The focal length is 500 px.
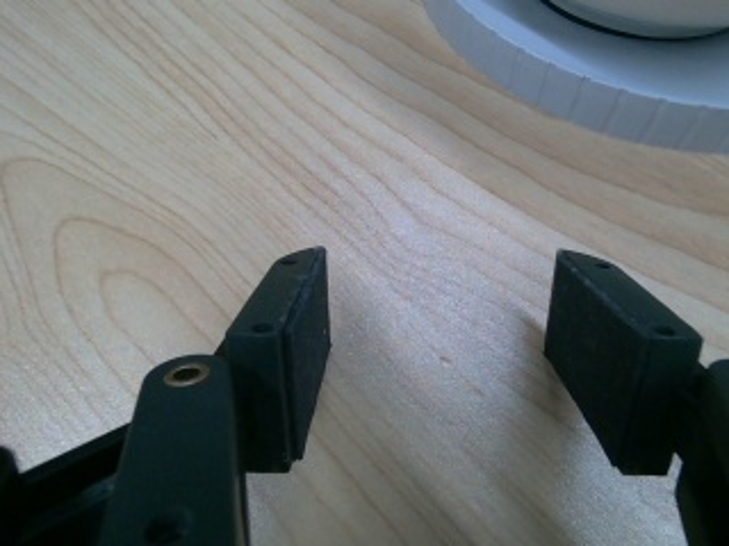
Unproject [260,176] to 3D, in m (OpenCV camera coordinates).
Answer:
(-0.027, -0.026, 0.133)

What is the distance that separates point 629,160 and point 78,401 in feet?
0.477

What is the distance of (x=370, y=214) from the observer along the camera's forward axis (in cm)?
12.5

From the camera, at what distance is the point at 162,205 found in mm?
130

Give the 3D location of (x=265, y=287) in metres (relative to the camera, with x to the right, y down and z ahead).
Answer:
(-0.016, 0.002, 0.083)

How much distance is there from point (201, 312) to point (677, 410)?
9.4cm

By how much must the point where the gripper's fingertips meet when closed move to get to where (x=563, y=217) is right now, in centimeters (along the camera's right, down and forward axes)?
(3.4, -2.3, 1.0)

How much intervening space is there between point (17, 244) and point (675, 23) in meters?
0.173

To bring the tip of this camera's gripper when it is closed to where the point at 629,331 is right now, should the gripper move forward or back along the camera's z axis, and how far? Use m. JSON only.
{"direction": "back", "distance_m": 0.044}

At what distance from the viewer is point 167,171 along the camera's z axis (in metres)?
0.136

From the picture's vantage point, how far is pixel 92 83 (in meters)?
0.155

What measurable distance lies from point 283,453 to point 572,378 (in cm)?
5.2

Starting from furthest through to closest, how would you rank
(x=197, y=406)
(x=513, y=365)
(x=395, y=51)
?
(x=395, y=51), (x=513, y=365), (x=197, y=406)

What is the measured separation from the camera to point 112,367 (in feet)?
0.357

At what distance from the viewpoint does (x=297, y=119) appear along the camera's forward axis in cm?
14.3

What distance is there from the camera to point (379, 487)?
9.3 centimetres

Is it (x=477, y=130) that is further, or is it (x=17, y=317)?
(x=477, y=130)

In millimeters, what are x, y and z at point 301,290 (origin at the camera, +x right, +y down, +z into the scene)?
(-10, 3, 83)

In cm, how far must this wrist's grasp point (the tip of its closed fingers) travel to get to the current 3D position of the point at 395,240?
2.1

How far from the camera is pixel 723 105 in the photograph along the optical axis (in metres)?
0.120

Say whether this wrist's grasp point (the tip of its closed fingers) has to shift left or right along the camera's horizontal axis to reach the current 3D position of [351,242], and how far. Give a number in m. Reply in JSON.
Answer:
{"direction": "left", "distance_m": 0.020}

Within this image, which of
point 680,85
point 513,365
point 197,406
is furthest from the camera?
point 680,85

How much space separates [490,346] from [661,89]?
0.083 meters

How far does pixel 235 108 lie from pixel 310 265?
0.257 feet

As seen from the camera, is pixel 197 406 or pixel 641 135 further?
pixel 641 135

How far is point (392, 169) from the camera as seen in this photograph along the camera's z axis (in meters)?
0.132

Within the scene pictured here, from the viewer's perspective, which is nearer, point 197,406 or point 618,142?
point 197,406
